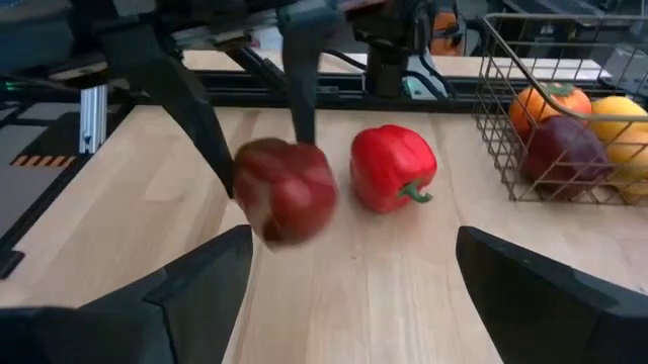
Align with the green stem at (x=410, y=188): left or right?
=> right
Would you say the red pepper at (x=392, y=155) is less than 0.08 m from the gripper's fingertips? Yes or no?
=> no
